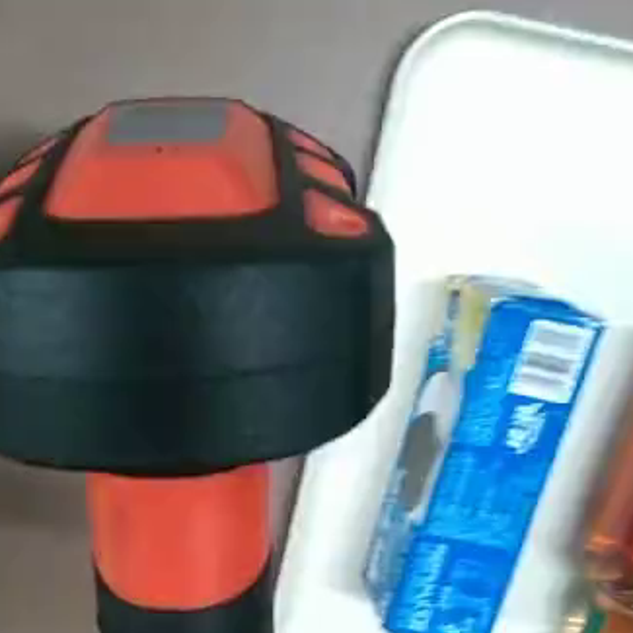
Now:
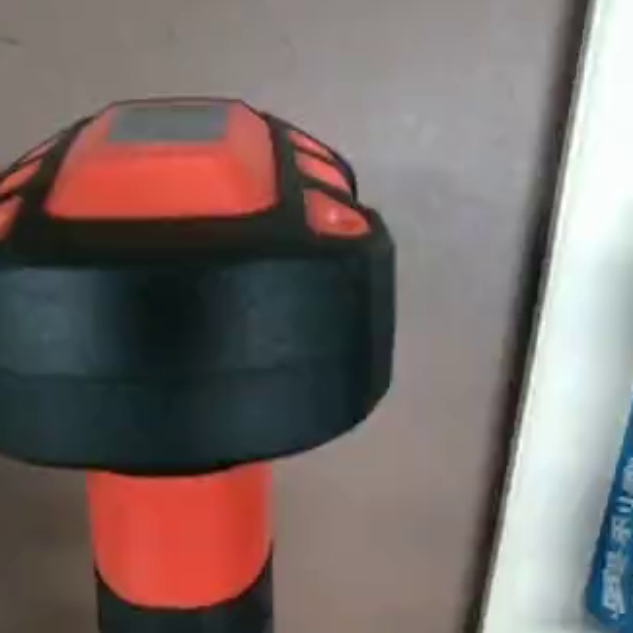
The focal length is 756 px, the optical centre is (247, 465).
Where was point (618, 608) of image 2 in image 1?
[374, 578]
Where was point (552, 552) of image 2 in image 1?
[340, 531]
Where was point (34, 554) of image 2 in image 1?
out of view
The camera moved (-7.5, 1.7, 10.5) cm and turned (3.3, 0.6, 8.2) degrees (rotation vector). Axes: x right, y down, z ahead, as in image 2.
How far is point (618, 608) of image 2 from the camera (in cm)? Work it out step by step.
Same point in image 1: (374, 578)
Lens distortion: small
Without the rotation = (374, 578) rotated by (-3.3, -0.6, -8.2) degrees = (385, 604)
Shift in x = 385 - 618 = -233 px
Pixels from centre = 385 - 247 = 138 px
Depth = (focal length * move right - pixels from centre * move ahead) / shift = (756 * (-7.5) - 138 * 10.5) / (-233) = (-5670 - 1449) / (-233) = -7119 / (-233) = 30.6 cm
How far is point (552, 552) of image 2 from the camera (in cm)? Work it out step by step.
Same point in image 1: (340, 531)
Lens distortion: small
Without the rotation = (340, 531) rotated by (-3.3, -0.6, -8.2) degrees = (344, 561)
Shift in x = 344 - 552 = -208 px
Pixels from centre = 344 - 247 = 97 px
Depth = (focal length * move right - pixels from centre * move ahead) / shift = (756 * (-7.5) - 97 * 10.5) / (-208) = (-5670 - 1018.5) / (-208) = -6688.5 / (-208) = 32.2 cm
